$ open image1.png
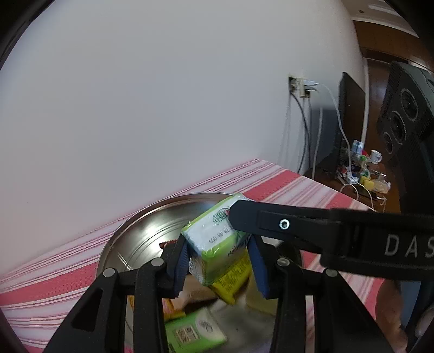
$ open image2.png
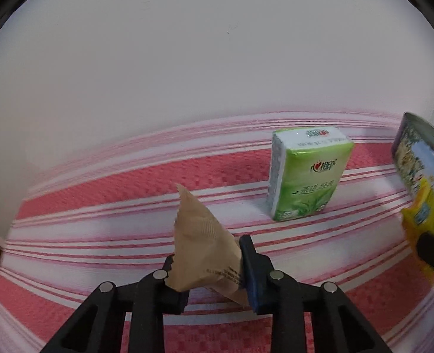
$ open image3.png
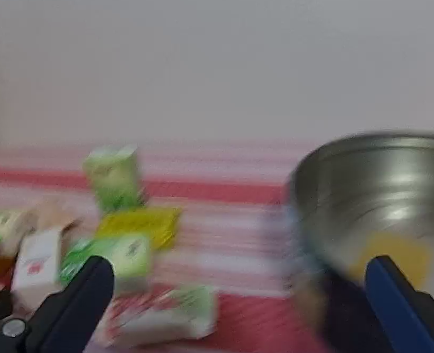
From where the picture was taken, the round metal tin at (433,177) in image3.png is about 10.8 inches away.
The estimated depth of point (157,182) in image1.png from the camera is 15.1 inches.
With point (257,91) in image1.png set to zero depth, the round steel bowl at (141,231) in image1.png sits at -8.3 inches.
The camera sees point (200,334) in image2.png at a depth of 3.7 inches.
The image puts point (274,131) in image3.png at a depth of 17.5 inches.
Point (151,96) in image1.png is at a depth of 11.5 inches.
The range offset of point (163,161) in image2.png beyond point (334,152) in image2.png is 5.3 inches.
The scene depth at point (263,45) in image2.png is 9.3 inches.
